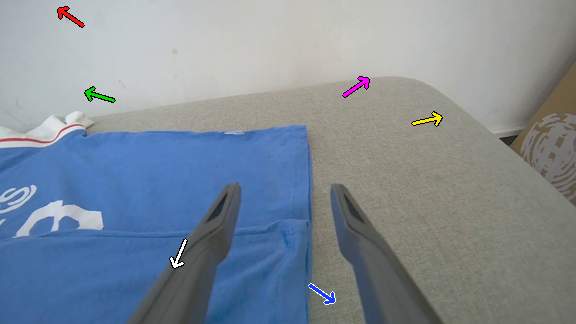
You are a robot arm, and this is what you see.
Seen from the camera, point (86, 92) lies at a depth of 46.1 cm.
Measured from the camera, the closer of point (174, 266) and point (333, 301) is point (174, 266).
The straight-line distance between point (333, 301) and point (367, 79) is 37.1 cm.
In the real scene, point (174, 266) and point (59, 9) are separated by 52.6 cm, point to point.
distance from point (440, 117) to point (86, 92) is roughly 63.4 cm
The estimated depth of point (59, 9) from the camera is 35.5 cm.
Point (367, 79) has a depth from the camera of 41.9 cm.
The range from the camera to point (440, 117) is 31.0 cm.
